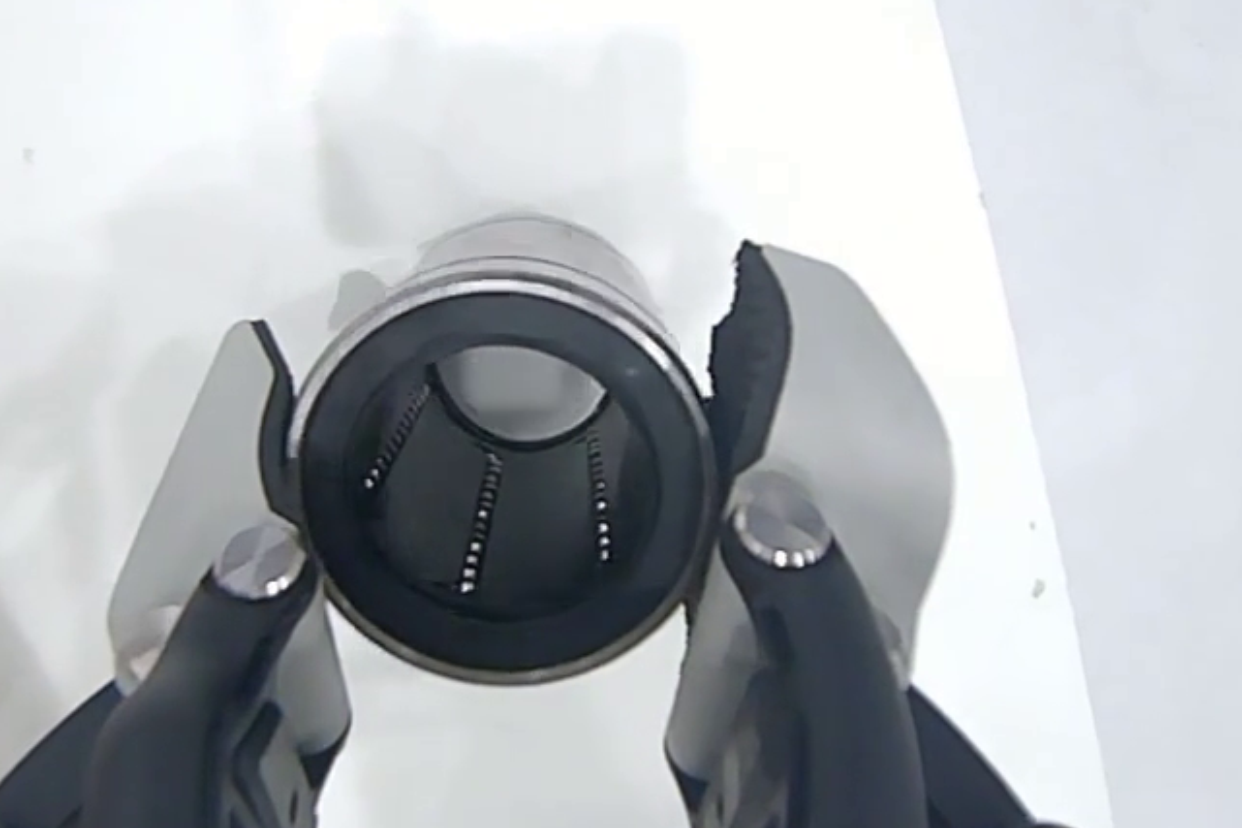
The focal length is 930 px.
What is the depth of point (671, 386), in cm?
10.5
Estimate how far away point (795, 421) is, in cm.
9.5
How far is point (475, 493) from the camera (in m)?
0.13
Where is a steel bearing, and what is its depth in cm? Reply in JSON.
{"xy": [500, 528], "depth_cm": 12.4}
